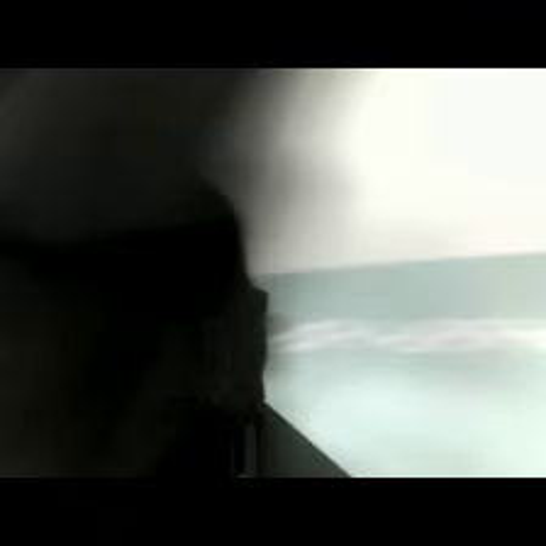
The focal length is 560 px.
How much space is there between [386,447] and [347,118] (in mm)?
100

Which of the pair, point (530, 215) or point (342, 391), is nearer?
point (530, 215)

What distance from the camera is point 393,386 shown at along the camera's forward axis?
0.161 metres

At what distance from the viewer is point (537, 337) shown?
0.136 metres

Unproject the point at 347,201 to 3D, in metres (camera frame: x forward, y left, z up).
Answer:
(0.139, -0.027, 0.025)

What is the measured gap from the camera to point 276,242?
0.156 meters

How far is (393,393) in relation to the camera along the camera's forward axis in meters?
0.162

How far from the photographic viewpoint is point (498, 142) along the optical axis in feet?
0.381

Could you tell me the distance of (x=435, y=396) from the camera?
156 millimetres

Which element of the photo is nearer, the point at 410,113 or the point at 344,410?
the point at 410,113

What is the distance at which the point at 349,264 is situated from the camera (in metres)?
0.149

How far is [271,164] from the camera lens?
144mm

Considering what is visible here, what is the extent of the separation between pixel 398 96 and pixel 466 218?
3.2 centimetres

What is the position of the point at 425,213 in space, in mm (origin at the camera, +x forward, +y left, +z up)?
(131, -44, 21)

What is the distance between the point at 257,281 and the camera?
0.542 feet

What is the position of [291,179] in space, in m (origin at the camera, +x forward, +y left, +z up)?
(0.143, -0.014, 0.032)

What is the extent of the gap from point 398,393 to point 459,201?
61 mm

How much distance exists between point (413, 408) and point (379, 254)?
0.160ft

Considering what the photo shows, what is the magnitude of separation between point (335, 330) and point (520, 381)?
4.9 centimetres

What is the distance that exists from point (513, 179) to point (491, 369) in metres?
0.051

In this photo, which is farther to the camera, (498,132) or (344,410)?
(344,410)
